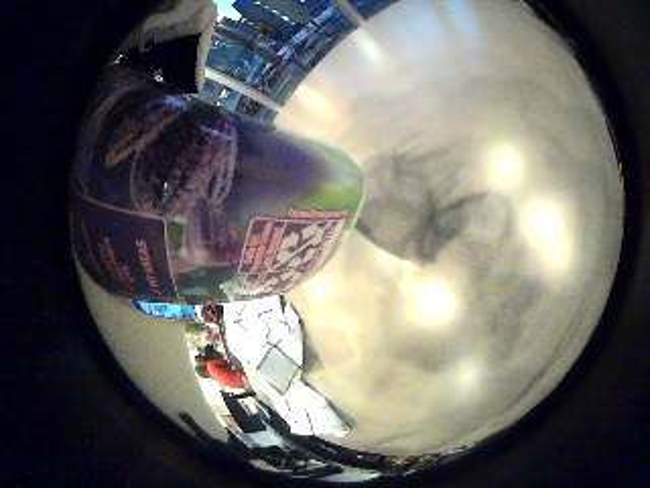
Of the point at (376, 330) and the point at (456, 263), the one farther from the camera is the point at (376, 330).
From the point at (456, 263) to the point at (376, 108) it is 19.1 cm.
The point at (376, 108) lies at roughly 17.6 cm from the camera.
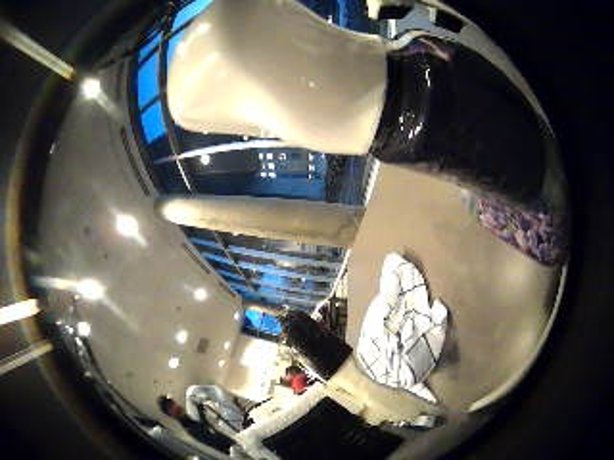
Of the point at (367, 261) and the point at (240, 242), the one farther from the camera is the point at (240, 242).
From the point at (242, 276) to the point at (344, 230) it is 406.9 cm.
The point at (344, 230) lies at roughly 175.5 cm from the camera.
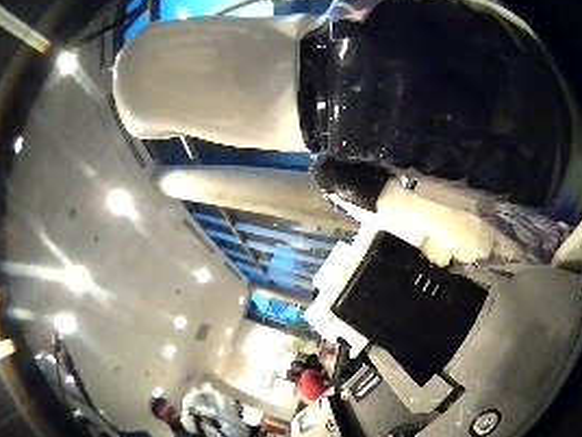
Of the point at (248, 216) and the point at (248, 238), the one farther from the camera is the point at (248, 238).
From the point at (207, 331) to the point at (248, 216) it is 404.5 cm.
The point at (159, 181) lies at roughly 246.8 cm from the camera.
